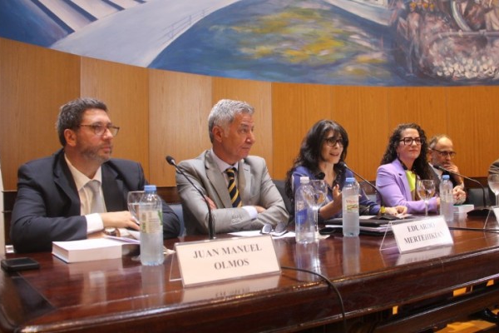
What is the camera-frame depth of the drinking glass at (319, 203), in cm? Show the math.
Edges: (312, 179), (319, 238)
Real size across the view ≈ 19.9 cm
Size in the image = sqrt((319 - 312)^2 + (238 - 179)^2) = 59 px
Focal length ≈ 460 px
Depth = focal length * real size / size in the image = 460 * 19.9 / 59 = 155.2 cm
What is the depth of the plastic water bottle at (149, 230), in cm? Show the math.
Edges: (149, 184), (152, 265)
Real size across the view ≈ 19.9 cm
Size in the image = sqrt((152 - 149)^2 + (265 - 184)^2) = 81 px
Depth = focal length * real size / size in the image = 460 * 19.9 / 81 = 113.0 cm
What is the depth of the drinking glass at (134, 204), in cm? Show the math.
Edges: (143, 190), (138, 223)
Real size across the view ≈ 9.8 cm
Size in the image = sqrt((143 - 138)^2 + (223 - 190)^2) = 33 px
Depth = focal length * real size / size in the image = 460 * 9.8 / 33 = 136.6 cm
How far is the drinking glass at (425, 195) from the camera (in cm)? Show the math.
Edges: (426, 179), (426, 215)
Real size across the view ≈ 17.4 cm
Size in the image = 215 - 179 = 36 px
Depth = focal length * real size / size in the image = 460 * 17.4 / 36 = 222.3 cm
